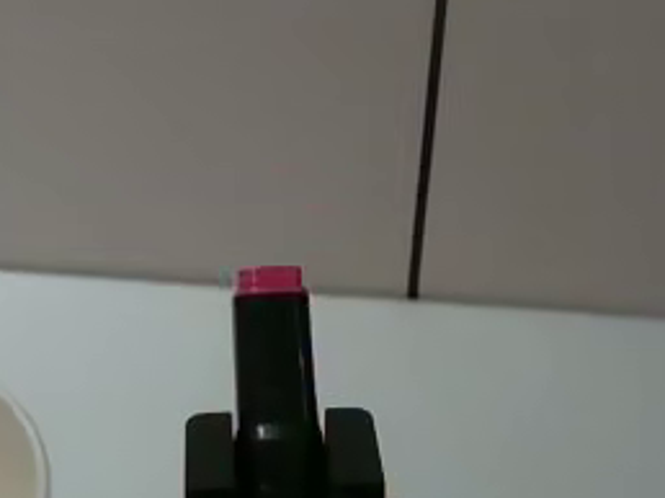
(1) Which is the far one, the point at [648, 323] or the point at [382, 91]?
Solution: The point at [648, 323].
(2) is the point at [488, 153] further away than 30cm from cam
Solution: Yep.
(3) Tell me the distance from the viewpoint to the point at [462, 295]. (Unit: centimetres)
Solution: 44.0cm.
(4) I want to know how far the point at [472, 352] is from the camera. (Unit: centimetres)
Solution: 42.6cm.
